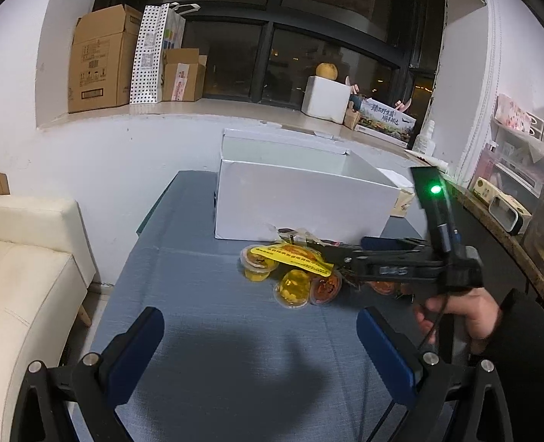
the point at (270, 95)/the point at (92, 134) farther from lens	The point at (270, 95)
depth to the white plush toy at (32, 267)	Can't see any white plush toy
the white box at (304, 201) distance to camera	32.4 centimetres
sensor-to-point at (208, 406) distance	14.5 centimetres
